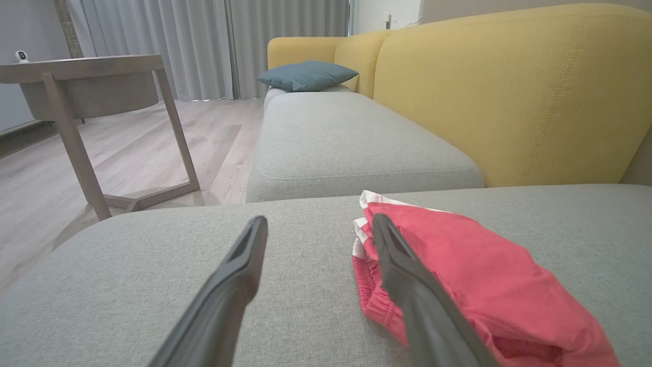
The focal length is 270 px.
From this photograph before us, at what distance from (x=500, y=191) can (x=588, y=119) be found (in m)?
0.29

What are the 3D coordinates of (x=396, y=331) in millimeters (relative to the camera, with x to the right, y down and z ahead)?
(46, 96, 169)

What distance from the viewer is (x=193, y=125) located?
7.368ft

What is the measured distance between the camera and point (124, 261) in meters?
0.28

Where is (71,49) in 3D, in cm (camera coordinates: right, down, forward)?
(-241.5, -127.8, 241.6)

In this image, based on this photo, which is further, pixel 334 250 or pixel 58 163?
pixel 58 163

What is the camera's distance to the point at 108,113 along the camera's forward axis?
763mm

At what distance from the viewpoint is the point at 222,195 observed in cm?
117.8

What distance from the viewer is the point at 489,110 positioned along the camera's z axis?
26.53 inches

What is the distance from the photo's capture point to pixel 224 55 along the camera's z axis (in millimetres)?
3266

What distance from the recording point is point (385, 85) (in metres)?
1.37

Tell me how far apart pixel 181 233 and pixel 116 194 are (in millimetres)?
1130

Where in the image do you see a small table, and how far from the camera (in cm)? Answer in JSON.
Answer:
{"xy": [78, 78], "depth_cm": 68.6}

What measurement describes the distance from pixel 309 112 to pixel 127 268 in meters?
0.82

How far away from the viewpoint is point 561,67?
516mm

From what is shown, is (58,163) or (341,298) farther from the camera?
(58,163)

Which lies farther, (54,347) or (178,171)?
(178,171)

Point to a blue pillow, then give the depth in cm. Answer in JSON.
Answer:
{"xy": [306, 75], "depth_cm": 159.5}

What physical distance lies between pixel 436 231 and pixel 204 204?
1063 millimetres
